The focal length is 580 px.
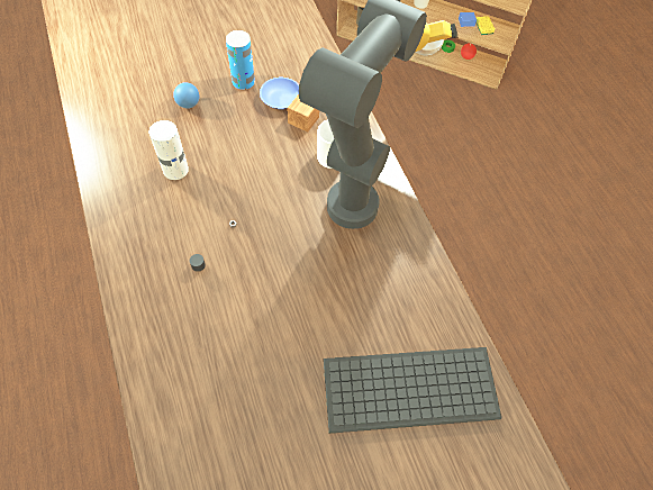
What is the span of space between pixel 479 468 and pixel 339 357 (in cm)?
29.9

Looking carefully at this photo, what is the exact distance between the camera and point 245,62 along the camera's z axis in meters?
1.307

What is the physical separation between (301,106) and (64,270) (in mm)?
1298

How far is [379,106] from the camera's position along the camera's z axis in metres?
2.579

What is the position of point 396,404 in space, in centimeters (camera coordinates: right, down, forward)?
(12.2, 27.6, 100.2)

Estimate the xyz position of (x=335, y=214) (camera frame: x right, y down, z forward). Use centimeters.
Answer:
(1.9, -6.2, 117.5)

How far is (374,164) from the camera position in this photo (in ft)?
3.355

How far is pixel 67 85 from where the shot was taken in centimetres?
137.1

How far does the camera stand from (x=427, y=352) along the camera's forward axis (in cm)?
105.3

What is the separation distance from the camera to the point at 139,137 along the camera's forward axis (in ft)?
4.267

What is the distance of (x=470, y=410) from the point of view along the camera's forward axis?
3.278 ft

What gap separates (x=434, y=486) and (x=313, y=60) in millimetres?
697

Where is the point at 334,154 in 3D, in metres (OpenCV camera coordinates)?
(0.015, -0.162, 1.046)

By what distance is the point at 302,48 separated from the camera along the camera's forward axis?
4.771 ft

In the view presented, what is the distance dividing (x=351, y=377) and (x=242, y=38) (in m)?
0.759

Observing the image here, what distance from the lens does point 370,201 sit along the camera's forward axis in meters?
1.189

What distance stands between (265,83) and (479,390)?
827 mm

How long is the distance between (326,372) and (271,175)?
455 millimetres
